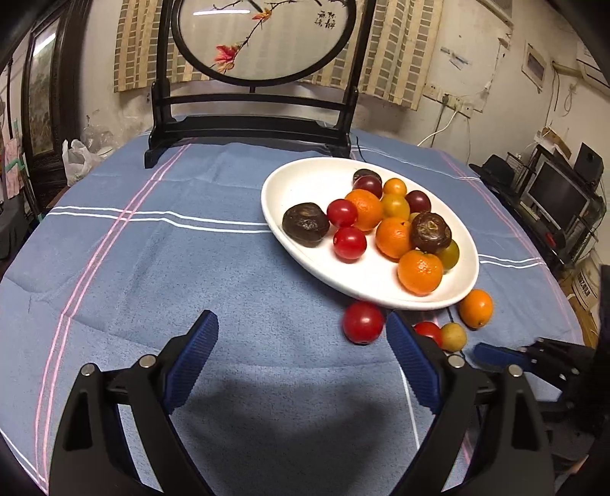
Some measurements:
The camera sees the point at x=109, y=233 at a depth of 7.7 in.
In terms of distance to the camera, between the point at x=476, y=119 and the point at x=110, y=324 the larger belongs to the point at x=476, y=119.
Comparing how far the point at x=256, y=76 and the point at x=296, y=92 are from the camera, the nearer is the point at x=256, y=76.
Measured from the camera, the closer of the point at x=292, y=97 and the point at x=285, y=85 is the point at x=292, y=97.
